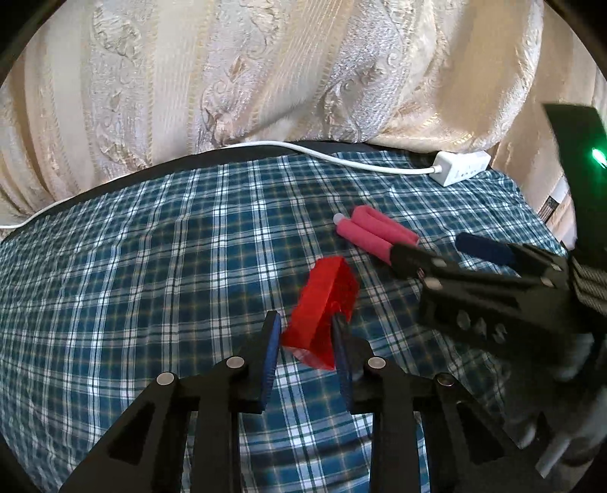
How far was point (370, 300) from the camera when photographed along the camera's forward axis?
0.17 meters

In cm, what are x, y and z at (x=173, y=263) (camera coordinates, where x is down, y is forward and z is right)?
(0.5, 17.4, -10.9)

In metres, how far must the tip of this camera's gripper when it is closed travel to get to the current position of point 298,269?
0.06

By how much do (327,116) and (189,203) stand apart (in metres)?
0.20

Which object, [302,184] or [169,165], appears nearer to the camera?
[302,184]

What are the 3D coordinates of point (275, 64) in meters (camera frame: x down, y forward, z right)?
(-0.225, 0.202, -0.033)

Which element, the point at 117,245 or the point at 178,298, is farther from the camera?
the point at 117,245

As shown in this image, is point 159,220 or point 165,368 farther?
point 159,220

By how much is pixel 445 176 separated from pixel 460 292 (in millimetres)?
263

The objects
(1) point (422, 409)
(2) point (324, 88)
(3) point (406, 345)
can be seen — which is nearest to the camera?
(1) point (422, 409)

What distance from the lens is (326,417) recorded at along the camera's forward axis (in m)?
0.11

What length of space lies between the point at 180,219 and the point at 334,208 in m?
0.15

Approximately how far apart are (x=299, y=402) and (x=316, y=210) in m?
0.17

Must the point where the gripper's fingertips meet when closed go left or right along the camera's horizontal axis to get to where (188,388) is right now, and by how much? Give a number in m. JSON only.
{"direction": "left", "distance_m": 0.039}

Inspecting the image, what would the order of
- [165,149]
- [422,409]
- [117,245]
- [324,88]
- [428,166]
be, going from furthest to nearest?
[428,166] > [165,149] > [324,88] > [117,245] > [422,409]

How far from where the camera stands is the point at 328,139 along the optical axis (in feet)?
0.99

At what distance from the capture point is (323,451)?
0.10 meters

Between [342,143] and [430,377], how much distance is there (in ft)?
1.01

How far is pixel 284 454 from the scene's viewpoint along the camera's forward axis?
9.6 centimetres

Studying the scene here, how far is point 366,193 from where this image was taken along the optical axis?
9.79 inches

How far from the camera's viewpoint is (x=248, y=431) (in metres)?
0.10

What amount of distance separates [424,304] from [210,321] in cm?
13.1

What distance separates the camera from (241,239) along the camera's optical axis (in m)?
0.20

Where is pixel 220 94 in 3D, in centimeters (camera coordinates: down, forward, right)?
(-19.9, 22.2, -10.3)

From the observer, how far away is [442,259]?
10.9 cm

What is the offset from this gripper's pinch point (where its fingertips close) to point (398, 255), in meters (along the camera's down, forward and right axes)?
(-0.036, 0.014, 0.061)

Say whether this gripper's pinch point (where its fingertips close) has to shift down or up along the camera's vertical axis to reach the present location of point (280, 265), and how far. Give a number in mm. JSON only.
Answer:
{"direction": "up", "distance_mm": 29}
